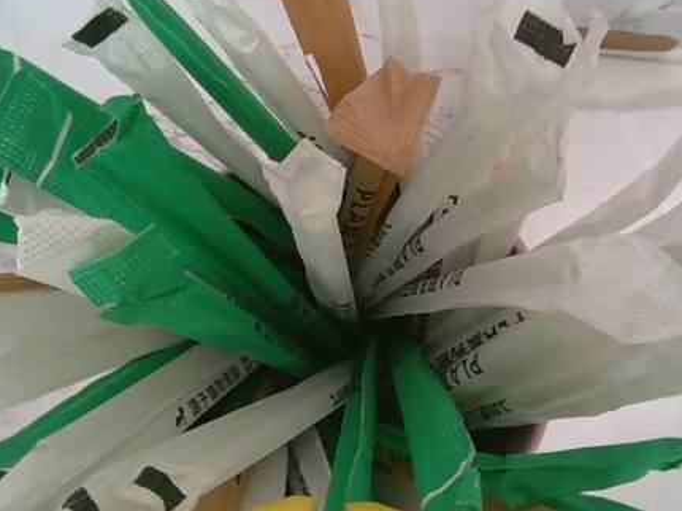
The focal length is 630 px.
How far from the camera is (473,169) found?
12.2 cm

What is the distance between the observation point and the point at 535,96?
10.5cm

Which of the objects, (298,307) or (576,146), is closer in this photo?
(298,307)

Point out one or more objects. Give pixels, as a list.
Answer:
- green wrapped stick (352,459)

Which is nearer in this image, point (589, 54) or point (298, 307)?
point (589, 54)

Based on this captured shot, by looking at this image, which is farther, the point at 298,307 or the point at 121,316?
the point at 298,307

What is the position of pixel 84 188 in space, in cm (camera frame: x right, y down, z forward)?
(-4.2, -1.1, 10.2)

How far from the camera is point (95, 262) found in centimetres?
8.6

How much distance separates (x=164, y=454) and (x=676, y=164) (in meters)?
0.10

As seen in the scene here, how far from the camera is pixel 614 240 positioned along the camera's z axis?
0.09 meters

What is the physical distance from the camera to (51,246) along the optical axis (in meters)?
0.08

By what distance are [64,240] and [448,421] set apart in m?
0.07

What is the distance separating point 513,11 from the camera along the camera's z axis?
0.335ft

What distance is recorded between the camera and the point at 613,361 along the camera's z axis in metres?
0.11

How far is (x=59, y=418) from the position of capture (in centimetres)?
11.5

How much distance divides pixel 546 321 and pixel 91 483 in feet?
0.27

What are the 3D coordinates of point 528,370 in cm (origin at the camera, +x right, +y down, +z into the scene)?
(3.8, 2.4, 12.7)
